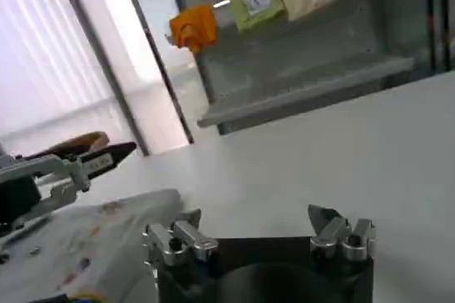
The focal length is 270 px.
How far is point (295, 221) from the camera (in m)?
0.281
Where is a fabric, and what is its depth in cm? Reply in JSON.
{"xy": [258, 16], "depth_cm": 101.6}
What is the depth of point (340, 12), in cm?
131.2
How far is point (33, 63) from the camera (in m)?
1.872
